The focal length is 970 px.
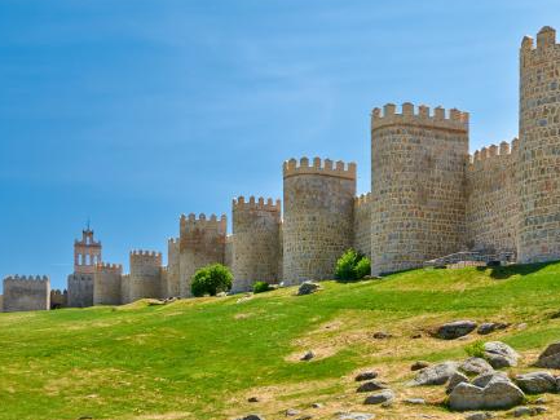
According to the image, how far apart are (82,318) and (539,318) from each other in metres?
30.4

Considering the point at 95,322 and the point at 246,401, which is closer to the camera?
the point at 246,401

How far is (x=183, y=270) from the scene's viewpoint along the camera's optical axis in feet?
236

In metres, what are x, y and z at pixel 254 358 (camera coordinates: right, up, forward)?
(-0.73, -4.21, 27.51)

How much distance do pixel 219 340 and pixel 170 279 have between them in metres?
47.2

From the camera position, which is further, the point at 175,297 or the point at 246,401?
the point at 175,297

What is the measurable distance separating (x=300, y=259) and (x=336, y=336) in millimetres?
25606

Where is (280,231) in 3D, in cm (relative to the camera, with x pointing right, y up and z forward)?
(0, -144, 6348)

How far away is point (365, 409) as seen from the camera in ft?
58.0

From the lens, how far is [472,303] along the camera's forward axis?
29.0m

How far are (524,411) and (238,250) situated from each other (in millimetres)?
47460

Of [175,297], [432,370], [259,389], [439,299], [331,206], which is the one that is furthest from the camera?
[175,297]

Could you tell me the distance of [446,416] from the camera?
16404 mm

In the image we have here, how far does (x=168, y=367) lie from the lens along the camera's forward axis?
27321 mm

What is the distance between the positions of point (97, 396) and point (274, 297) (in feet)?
60.0

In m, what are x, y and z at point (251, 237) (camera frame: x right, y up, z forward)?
(-1.83, -1.76, 62.83)

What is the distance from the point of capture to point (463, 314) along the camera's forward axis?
90.0 feet

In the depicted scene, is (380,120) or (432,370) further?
(380,120)

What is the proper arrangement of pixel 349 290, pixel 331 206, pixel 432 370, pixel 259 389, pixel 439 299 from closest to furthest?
1. pixel 432 370
2. pixel 259 389
3. pixel 439 299
4. pixel 349 290
5. pixel 331 206

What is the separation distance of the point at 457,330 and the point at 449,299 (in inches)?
206

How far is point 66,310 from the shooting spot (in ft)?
203

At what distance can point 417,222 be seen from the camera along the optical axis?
45553 millimetres

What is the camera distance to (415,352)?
24262 mm
